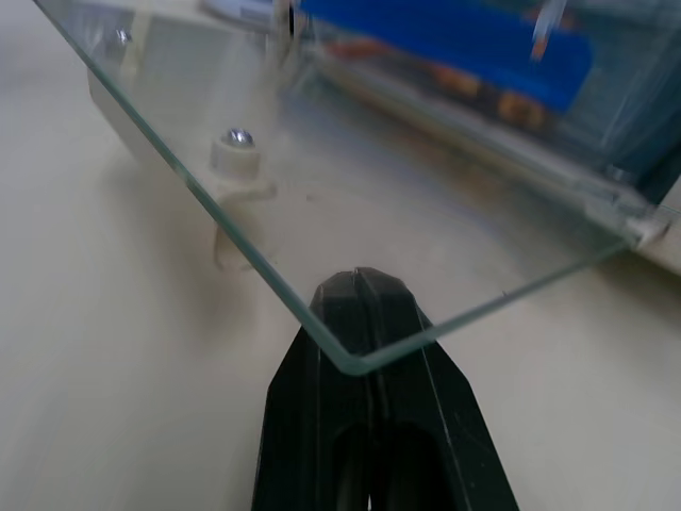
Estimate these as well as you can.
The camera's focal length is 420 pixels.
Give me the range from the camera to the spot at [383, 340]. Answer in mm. I'd say 67 millimeters.
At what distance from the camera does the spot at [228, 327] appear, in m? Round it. Somewhere near 0.14 meters.
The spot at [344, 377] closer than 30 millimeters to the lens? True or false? False.
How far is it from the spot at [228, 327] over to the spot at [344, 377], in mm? They're about 86 millimeters apart.
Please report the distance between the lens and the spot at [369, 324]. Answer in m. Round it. Around 0.07 meters.
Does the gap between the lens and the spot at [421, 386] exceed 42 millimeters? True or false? True.
